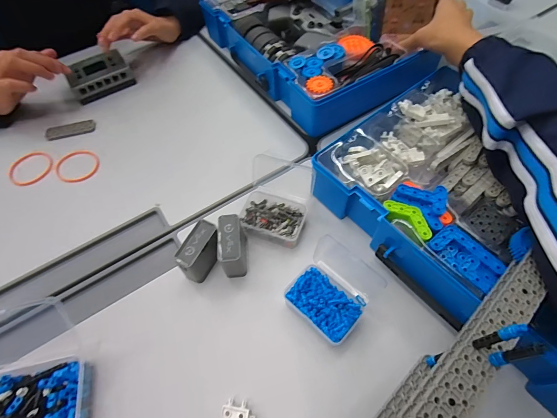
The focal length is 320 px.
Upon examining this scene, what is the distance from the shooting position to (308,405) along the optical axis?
0.970 feet

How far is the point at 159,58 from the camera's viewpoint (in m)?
0.606

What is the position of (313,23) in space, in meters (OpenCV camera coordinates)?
(0.057, -0.307, 0.523)

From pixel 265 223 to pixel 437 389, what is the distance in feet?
0.764

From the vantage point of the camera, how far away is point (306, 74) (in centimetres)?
44.3

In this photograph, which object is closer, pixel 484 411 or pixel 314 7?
pixel 484 411

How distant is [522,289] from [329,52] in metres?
0.388

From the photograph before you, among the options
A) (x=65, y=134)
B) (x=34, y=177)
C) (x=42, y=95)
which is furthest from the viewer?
(x=42, y=95)

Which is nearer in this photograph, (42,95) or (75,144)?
(75,144)

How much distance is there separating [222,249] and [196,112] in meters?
0.310

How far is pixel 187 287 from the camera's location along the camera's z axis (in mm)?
359

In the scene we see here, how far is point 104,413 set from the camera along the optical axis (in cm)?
29.9

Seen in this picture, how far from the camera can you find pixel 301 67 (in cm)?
45.4

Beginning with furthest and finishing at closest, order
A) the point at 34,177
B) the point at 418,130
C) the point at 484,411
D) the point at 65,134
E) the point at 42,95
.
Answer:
1. the point at 42,95
2. the point at 65,134
3. the point at 34,177
4. the point at 418,130
5. the point at 484,411

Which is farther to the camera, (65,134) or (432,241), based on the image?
(65,134)

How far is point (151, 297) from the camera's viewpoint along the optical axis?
1.152 feet

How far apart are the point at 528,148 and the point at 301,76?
0.916 ft

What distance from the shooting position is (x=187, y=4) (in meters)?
0.631

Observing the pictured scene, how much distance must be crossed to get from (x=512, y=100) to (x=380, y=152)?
129 millimetres

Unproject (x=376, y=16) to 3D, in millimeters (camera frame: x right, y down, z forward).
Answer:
(159, -312, 512)

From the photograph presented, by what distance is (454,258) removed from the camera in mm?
304

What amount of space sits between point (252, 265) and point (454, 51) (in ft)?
1.175

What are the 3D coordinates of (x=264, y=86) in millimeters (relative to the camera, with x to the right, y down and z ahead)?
(-22, -194, 504)
